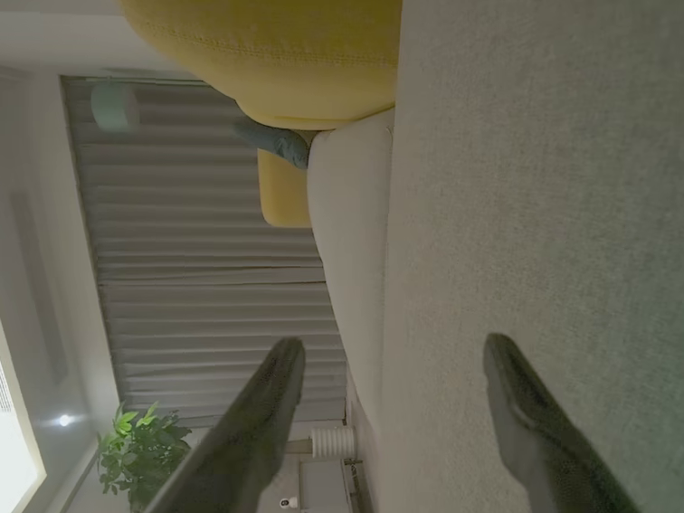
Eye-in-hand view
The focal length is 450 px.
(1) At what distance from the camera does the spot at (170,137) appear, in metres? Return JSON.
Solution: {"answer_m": 3.732}
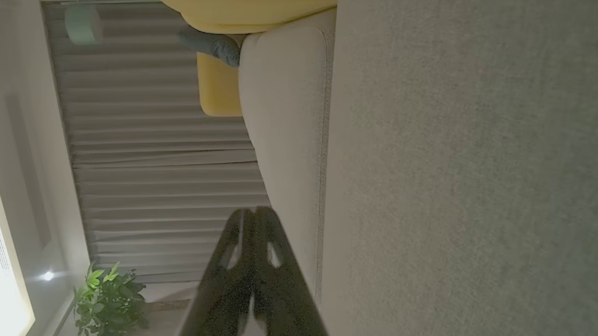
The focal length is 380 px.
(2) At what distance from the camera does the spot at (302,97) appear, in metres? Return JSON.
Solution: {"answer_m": 0.681}
